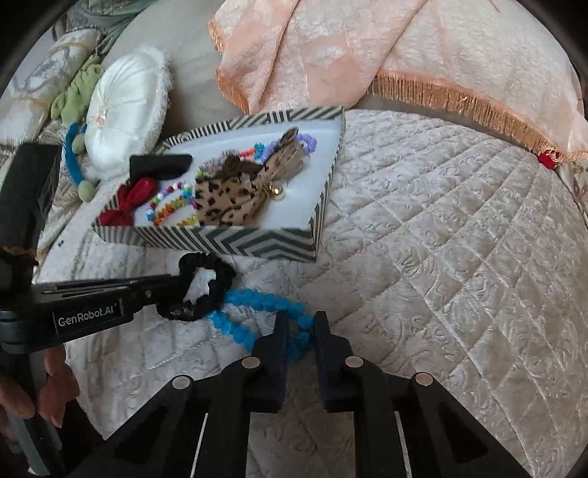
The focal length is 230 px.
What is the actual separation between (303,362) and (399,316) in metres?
0.064

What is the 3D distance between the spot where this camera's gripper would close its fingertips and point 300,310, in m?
0.009

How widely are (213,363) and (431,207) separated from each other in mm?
211

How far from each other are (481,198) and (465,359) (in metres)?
0.161

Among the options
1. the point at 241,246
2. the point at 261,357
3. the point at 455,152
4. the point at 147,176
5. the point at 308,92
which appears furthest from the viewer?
the point at 308,92

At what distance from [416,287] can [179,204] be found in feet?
0.829

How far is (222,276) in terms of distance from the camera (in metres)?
0.155

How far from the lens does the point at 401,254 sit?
0.494ft

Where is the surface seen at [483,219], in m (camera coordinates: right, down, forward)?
(0.170, -0.038, 0.150)

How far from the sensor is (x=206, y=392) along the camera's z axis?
66 millimetres

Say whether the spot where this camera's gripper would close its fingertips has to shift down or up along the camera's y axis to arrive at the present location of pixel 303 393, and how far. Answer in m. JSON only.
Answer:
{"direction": "down", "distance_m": 0.036}

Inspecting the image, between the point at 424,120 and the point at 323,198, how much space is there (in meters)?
0.292

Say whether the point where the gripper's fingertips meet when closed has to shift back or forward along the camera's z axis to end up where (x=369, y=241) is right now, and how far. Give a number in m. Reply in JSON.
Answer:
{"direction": "forward", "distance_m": 0.034}

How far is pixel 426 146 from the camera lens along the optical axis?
226 millimetres

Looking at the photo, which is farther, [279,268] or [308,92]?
[308,92]

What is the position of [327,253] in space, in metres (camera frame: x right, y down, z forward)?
(0.023, -0.006, 0.164)

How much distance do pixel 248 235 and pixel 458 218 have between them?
0.565ft

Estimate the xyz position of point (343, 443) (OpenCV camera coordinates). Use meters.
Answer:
(0.025, 0.094, 0.088)

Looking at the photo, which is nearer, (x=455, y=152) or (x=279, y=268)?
(x=279, y=268)

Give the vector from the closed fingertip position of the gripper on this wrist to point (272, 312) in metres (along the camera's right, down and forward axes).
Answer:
(-0.016, -0.003, 0.014)

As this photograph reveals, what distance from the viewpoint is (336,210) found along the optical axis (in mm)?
189

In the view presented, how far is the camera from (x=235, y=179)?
20.8 cm

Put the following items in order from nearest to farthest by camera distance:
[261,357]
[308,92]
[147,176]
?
[261,357]
[147,176]
[308,92]

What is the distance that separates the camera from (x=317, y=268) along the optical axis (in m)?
0.158

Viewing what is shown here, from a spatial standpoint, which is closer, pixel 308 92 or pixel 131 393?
pixel 131 393

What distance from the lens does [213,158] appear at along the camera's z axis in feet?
0.949

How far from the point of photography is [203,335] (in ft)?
0.464
